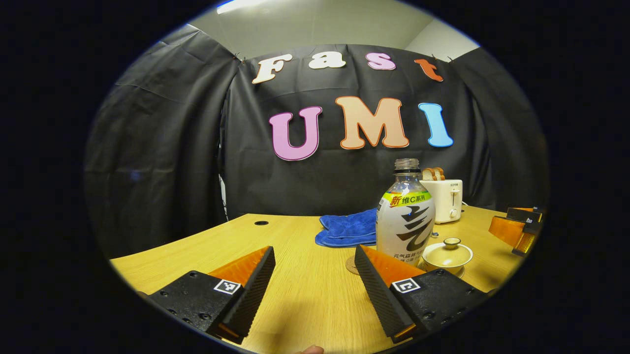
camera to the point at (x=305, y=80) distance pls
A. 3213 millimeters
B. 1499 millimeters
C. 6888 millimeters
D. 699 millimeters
D
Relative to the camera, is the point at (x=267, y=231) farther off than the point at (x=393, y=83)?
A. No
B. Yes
A
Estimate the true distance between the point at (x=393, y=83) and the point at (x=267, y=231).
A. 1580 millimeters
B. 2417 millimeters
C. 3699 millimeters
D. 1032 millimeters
D
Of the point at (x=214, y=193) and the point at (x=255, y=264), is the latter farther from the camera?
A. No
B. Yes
A
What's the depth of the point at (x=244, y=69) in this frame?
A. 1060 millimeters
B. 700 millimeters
B
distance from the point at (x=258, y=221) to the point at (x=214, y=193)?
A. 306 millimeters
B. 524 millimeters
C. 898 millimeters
A
